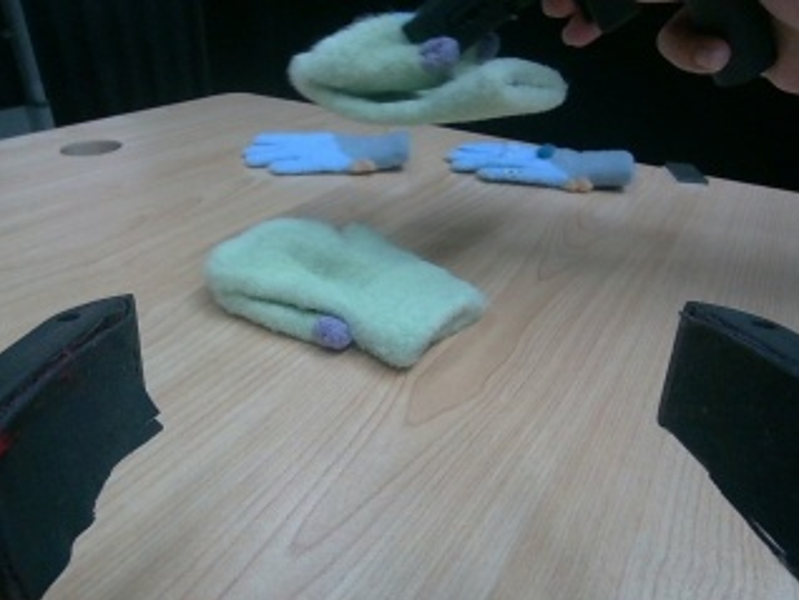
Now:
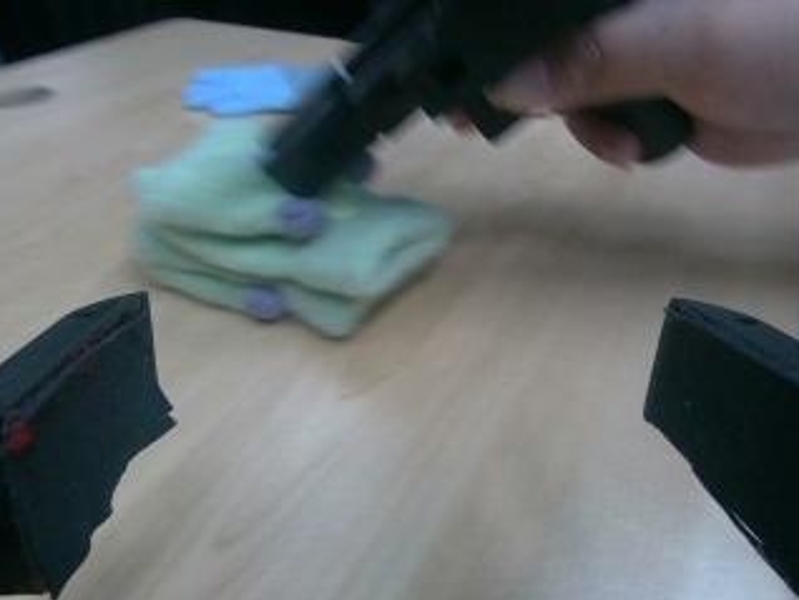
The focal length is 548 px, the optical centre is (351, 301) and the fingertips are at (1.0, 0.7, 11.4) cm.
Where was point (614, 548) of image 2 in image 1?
[692, 581]
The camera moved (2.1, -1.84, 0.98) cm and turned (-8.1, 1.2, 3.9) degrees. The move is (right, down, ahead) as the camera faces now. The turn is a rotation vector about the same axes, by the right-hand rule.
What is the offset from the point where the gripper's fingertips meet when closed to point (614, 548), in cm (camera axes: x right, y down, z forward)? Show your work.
In image 1: (692, 581)
Lens distortion: small
With the camera's turn undone = (692, 581) rotated by (8.1, -1.2, -3.9) degrees = (672, 465)
Parallax in y = 465 − 548 = -83 px
Pixels from centre = 465 − 301 = 164 px
Depth = (focal length × move down − pixels from centre × move ahead) ÷ parallax = (548 × (-1.84) − 164 × 0.98) ÷ (-83) = (-1008.32 − 160.72) ÷ (-83) = -1169.04 ÷ (-83) = 14.1 cm
Right of the camera = (x − centre x) × depth ÷ focal length = (614 − 351) × 14.1 ÷ 548 = 6.8 cm
Down from the camera = (y − centre y) × depth ÷ focal length = (548 − 301) × 14.1 ÷ 548 = 6.4 cm
Offset = (right, down, depth) − fingertips = (6.8, 6.4, 14.1) − (1.0, 0.7, 11.4) = (5.8, 5.7, 2.7) cm
Is that point where the fingertips would close? no
